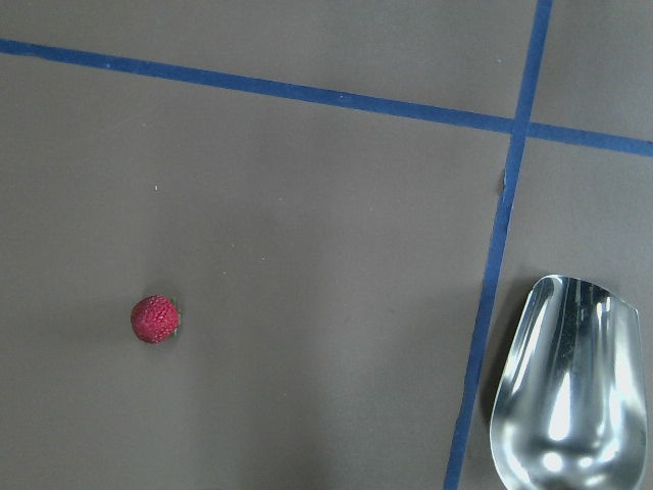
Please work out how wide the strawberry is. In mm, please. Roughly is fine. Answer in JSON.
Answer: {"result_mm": 31}
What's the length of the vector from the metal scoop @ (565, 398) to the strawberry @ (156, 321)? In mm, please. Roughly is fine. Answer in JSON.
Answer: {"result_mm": 274}
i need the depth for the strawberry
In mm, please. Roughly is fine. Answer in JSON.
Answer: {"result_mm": 311}
